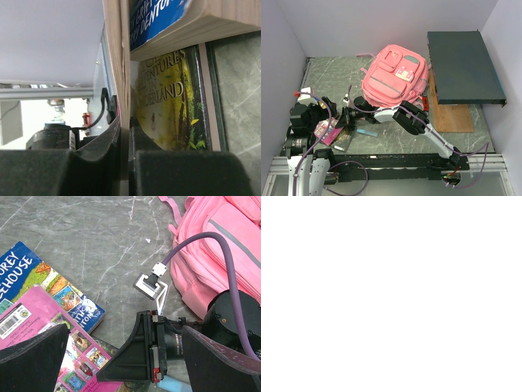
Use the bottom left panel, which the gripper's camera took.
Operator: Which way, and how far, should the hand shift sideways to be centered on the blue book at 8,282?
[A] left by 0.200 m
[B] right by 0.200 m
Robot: A
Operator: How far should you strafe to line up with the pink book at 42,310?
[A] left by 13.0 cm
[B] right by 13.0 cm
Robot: A
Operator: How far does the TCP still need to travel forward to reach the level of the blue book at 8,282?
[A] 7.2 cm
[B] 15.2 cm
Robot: B
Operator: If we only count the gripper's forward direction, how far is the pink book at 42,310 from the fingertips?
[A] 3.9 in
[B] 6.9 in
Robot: A
